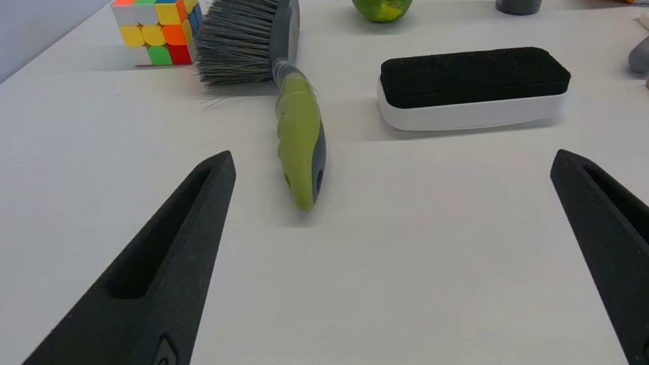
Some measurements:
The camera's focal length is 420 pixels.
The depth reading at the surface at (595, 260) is 9.3 centimetres.
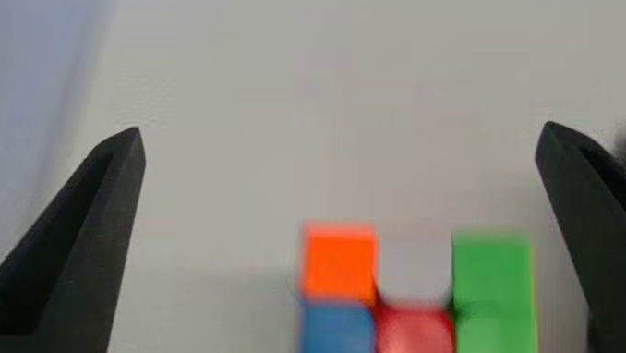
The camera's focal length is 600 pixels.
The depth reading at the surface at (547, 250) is 20.6 centimetres.
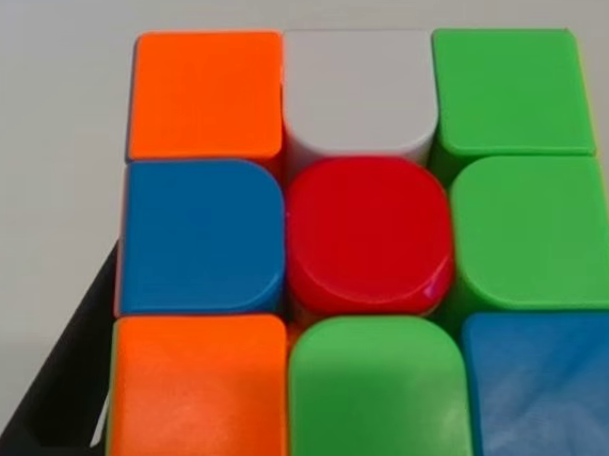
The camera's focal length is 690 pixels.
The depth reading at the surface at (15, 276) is 25.1 centimetres.
